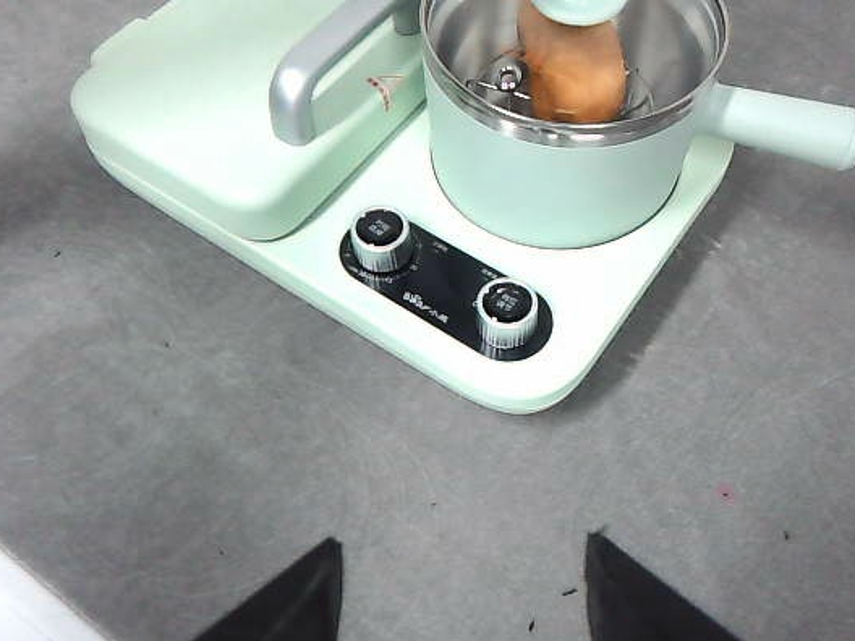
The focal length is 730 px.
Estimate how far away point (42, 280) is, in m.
0.482
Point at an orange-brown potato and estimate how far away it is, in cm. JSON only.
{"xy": [578, 73], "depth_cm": 37.3}
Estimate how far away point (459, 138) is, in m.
0.383
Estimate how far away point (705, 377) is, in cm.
44.7
